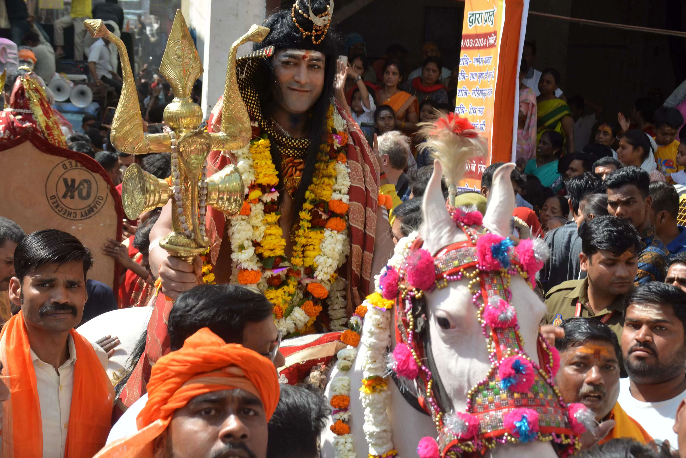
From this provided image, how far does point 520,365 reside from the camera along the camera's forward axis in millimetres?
2558

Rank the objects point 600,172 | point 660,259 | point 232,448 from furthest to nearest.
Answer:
point 600,172 → point 660,259 → point 232,448

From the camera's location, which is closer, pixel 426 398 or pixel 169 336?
pixel 426 398

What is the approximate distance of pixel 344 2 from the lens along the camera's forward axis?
14.2 meters

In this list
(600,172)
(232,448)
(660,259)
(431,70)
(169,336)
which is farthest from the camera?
(431,70)

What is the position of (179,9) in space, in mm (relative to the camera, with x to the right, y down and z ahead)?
(-627, -839, 3223)

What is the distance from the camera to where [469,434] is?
259 centimetres

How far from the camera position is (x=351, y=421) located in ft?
10.5

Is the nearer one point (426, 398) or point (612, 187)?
point (426, 398)

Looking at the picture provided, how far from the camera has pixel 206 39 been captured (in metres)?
11.4

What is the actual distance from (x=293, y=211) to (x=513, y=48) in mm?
3506

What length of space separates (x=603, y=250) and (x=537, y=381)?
242cm

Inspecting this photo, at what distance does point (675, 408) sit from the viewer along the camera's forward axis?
3.80 m

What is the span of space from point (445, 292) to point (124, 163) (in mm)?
7512

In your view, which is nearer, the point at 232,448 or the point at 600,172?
the point at 232,448

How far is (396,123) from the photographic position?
34.6ft

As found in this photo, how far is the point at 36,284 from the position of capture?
350 cm

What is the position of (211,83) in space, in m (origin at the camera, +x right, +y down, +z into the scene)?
(-1.75, -1.94, 11.17)

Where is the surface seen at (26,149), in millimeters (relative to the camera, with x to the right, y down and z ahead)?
(-2183, -552, 5801)

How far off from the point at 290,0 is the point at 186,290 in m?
10.8

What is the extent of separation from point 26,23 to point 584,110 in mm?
10173

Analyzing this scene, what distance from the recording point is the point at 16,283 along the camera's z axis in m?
3.62

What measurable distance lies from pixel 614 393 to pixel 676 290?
795 mm
